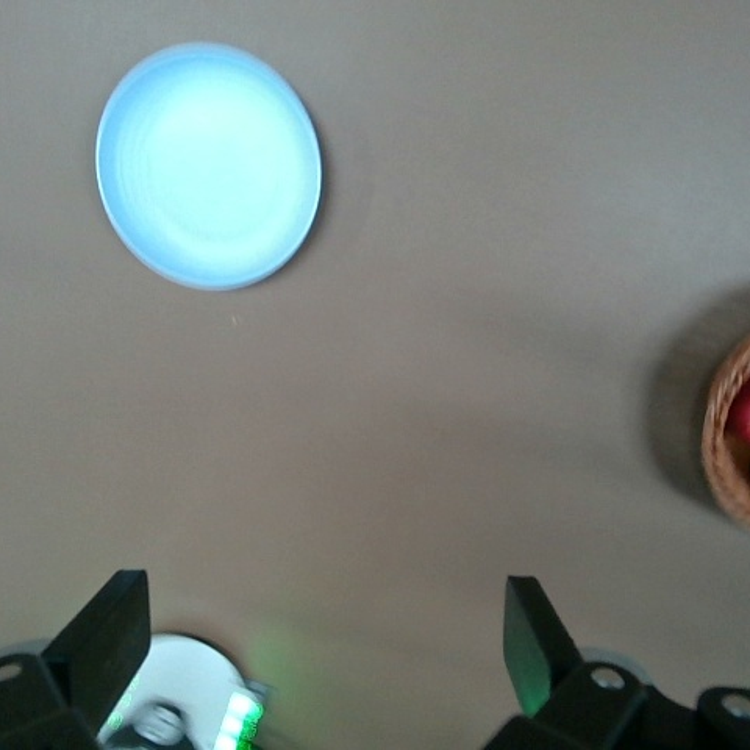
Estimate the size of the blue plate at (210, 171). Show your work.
Real span ~ 20.4 cm
Opposite edges: (208, 44), (208, 288)
Span in the image = 288 - 44 = 244 px
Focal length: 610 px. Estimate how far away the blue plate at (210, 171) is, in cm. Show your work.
Distance from the camera = focal length * real span / span in the image = 610 * 20.4 / 244 = 51.0 cm
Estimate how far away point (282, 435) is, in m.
0.623
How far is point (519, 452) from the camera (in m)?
0.619
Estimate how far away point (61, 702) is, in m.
0.092
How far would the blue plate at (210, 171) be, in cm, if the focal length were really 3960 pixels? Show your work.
Distance from the camera = focal length * real span / span in the image = 3960 * 20.4 / 244 = 331.1 cm
